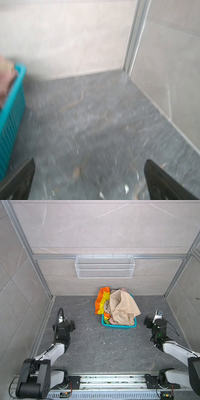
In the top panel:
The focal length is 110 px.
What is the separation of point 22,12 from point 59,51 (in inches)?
5.38

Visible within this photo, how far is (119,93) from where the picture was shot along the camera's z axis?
39.2cm

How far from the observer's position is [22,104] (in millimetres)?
285

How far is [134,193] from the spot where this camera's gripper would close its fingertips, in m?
0.167

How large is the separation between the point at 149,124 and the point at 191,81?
0.152 meters

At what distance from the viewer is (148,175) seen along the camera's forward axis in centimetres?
9.2

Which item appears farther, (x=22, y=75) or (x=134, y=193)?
(x=22, y=75)

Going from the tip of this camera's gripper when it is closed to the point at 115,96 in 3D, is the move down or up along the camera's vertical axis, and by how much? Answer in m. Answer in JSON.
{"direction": "up", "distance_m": 0.060}

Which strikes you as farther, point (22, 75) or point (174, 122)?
point (174, 122)

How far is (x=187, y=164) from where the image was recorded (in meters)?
0.249

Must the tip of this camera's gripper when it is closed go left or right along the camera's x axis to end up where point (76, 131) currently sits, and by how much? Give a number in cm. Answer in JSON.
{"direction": "left", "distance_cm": 5.0}

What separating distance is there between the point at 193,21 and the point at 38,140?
0.465m

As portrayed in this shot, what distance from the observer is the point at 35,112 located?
1.009 ft

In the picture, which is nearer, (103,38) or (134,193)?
(134,193)

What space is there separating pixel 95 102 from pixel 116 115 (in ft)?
0.237

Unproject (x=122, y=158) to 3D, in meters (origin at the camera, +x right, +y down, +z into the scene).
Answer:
(0.047, 0.117, 0.243)

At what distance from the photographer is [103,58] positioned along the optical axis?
1.536 ft

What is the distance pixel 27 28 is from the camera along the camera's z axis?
31.9 centimetres

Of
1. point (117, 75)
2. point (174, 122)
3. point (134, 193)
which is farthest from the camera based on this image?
point (117, 75)

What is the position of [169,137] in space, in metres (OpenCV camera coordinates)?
(0.167, 0.086, 0.289)

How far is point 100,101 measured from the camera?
35.8 cm

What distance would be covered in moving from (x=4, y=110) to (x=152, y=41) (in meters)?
0.470

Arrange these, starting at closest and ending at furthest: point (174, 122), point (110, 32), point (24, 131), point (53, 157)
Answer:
1. point (53, 157)
2. point (24, 131)
3. point (174, 122)
4. point (110, 32)

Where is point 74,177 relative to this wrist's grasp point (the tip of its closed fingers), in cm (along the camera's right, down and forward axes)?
(-4.0, 8.8, 11.7)

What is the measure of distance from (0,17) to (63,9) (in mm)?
173

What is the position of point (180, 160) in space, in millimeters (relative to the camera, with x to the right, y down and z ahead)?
(169, 120, 252)

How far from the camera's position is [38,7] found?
300 mm
